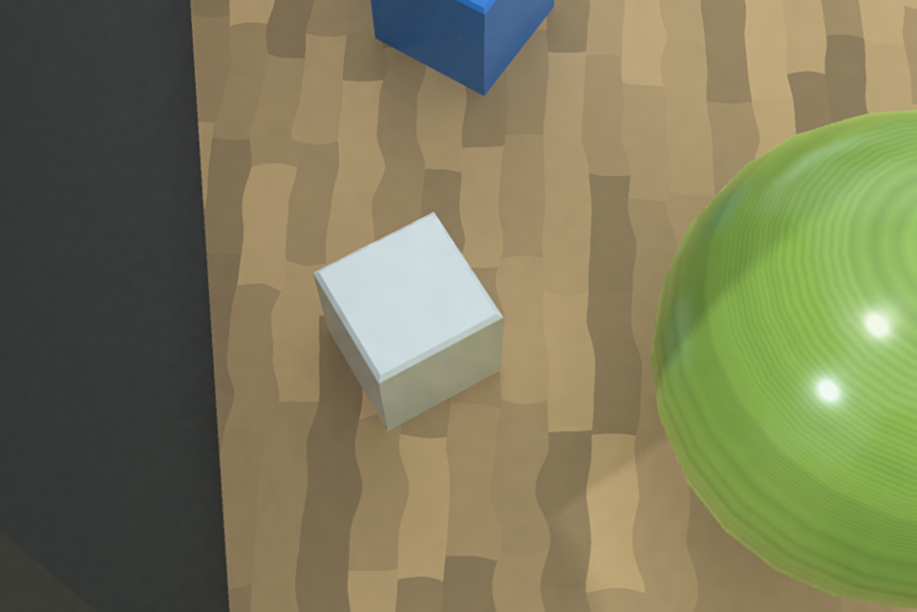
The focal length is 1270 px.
Pixel (119, 62): more than 150 millimeters from the lens or not?
(A) Yes (B) No
A
Along the viewing direction, how far away is the cube @ (411, 319)?
(A) 132 millimeters (B) 231 millimeters (C) 403 millimeters (D) 76 millimeters
B
how far away is pixel (119, 62) from the cube @ (411, 319)
(A) 68 millimeters (B) 40 millimeters
A
Determine whether pixel (513, 561) is located at a distance greater than 600 millimeters from the camera.
(A) Yes (B) No
B
